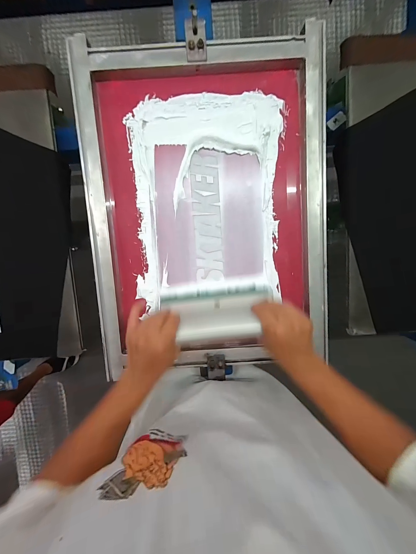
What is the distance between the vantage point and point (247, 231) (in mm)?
462

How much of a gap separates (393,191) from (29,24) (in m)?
1.974

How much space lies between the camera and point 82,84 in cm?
38.7

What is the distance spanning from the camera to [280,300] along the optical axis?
482 millimetres

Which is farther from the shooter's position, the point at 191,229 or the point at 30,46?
the point at 30,46

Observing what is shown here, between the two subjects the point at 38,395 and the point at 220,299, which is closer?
the point at 220,299

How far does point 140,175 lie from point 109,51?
21.3 cm

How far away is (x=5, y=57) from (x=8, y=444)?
2251 mm

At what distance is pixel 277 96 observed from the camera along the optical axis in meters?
0.425

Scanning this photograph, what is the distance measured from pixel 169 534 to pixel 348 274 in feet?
1.681

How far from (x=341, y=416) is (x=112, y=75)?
27.27 inches

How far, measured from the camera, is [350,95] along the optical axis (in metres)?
0.427

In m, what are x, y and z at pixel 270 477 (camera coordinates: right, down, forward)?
(0.055, 0.178, 0.197)

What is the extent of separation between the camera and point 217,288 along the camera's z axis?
464 millimetres

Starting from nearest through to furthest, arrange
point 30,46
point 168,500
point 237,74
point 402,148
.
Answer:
point 168,500, point 237,74, point 402,148, point 30,46

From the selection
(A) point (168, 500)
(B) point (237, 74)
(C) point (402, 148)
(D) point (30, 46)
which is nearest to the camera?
(A) point (168, 500)

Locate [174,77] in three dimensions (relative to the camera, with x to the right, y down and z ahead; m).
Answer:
(-0.066, -0.388, 0.409)

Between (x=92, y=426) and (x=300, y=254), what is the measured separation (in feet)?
1.574

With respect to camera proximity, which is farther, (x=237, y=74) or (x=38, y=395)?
(x=38, y=395)

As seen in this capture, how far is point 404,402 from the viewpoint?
26.09 inches

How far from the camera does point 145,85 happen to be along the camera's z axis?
1.348 feet

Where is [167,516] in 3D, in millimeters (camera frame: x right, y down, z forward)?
(-29, 173, 157)

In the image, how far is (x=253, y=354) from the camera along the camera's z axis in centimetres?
46.2
